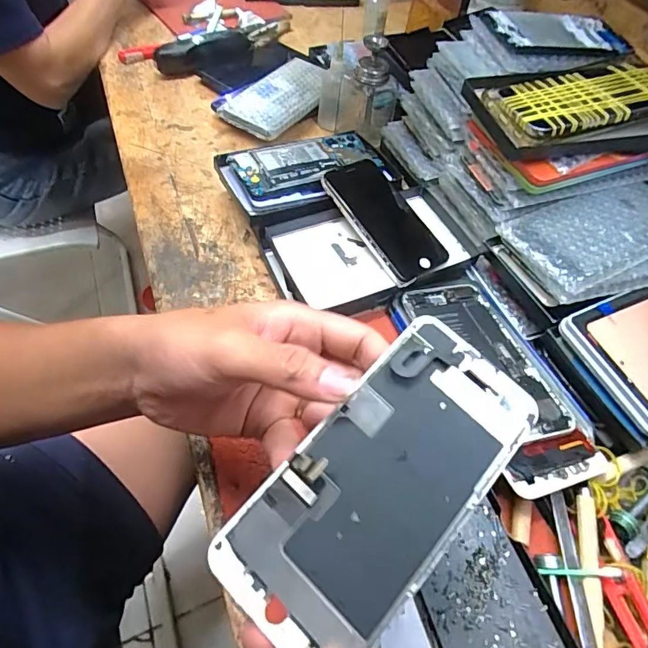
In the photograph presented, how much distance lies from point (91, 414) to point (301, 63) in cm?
52.9

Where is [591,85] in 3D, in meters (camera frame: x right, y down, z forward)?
(0.227, -0.203, 0.377)

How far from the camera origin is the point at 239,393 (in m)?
0.262

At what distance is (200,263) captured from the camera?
436mm

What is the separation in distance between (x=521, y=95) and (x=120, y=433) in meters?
0.526

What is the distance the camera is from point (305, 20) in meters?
0.719

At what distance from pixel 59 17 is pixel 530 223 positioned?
0.618 m

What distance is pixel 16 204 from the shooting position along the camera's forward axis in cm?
72.0

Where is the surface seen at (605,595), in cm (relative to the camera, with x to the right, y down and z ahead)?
(17.3, 16.5, 30.0)

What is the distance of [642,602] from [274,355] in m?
0.270

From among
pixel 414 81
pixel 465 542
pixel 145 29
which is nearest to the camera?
pixel 465 542

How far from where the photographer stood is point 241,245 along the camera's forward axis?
45.0 cm

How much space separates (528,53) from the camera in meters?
0.404

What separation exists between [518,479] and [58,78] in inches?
26.01

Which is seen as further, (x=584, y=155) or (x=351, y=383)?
(x=584, y=155)

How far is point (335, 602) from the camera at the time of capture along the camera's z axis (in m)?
0.202

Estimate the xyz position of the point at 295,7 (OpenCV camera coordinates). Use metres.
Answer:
(-0.046, -0.524, 0.725)

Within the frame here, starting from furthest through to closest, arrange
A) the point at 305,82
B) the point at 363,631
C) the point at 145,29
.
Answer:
the point at 145,29 > the point at 305,82 > the point at 363,631

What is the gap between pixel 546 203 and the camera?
401mm

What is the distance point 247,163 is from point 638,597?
0.449m

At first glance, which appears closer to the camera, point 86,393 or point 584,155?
point 86,393

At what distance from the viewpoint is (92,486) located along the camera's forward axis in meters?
0.490

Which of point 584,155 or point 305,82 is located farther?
point 305,82
